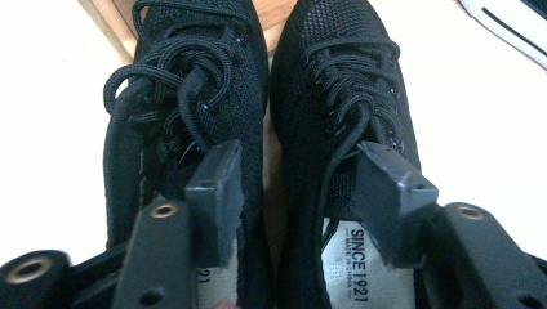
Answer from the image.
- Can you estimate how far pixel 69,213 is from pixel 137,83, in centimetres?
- 14.7 cm
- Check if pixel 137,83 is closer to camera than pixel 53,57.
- yep
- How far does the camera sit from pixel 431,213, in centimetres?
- 7.5 cm
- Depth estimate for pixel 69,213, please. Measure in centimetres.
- 20.5 cm
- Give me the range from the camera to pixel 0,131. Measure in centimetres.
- 22.4 cm
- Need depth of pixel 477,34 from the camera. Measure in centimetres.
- 26.3 cm
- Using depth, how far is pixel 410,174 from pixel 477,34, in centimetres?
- 26.7 cm
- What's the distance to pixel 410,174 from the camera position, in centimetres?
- 8.1 cm
